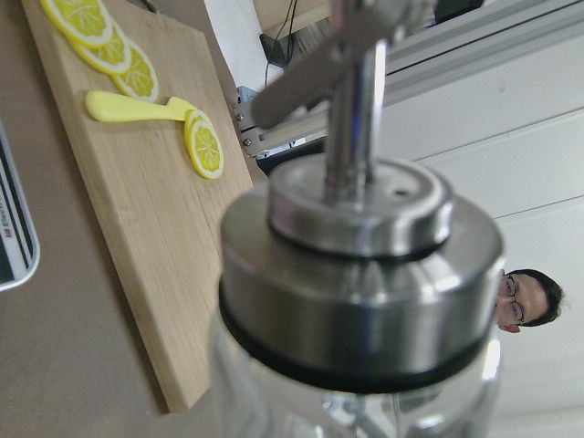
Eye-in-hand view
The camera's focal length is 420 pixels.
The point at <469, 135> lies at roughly 2.181m from the camera.
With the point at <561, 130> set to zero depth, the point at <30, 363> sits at -1.830m.
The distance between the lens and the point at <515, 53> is 0.445m.
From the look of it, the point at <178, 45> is 0.430m from the camera.
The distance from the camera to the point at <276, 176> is 0.244m.
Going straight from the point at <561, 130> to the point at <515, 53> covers 1.948m.
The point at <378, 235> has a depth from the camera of 0.193m.
